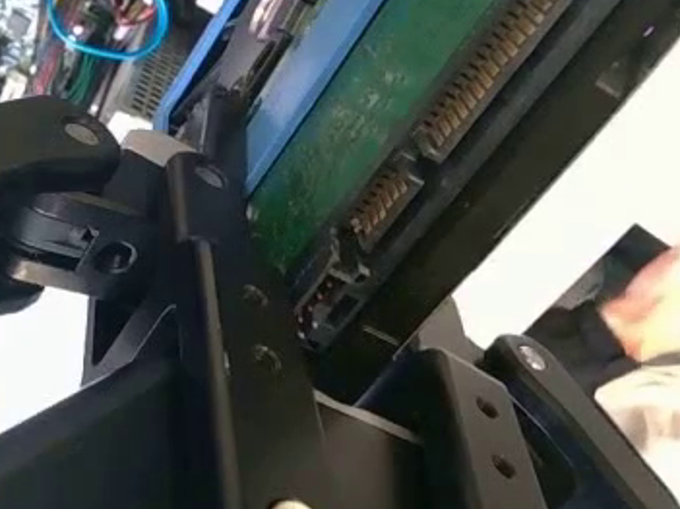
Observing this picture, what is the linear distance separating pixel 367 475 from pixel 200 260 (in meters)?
0.031

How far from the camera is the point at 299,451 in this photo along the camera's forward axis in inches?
2.96

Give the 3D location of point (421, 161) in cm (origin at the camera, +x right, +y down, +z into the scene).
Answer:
(1.1, -1.3, 10.9)

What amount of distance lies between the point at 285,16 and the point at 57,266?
8.1 centimetres

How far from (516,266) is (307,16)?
0.431 metres

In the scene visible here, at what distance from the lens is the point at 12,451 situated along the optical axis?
0.217 ft

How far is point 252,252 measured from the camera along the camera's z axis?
0.099m

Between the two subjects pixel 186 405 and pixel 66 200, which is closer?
pixel 186 405

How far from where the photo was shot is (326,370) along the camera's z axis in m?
0.121

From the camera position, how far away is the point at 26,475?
0.213 feet

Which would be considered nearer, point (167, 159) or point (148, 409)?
point (148, 409)

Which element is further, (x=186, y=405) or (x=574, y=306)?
(x=574, y=306)

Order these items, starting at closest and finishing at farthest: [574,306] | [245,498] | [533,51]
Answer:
[245,498] → [533,51] → [574,306]

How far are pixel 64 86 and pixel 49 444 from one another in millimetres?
357

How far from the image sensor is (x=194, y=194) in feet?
0.345

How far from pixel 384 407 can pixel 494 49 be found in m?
0.053

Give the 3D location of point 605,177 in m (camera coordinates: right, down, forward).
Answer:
(0.173, -0.052, 0.522)

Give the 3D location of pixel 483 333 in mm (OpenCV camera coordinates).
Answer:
(106, 58, 597)

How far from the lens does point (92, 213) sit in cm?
10.0

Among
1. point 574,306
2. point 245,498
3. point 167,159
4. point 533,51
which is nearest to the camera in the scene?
point 245,498

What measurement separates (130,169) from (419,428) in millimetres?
55

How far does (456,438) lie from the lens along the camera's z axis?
0.094 meters

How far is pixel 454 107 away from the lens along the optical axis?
0.104m
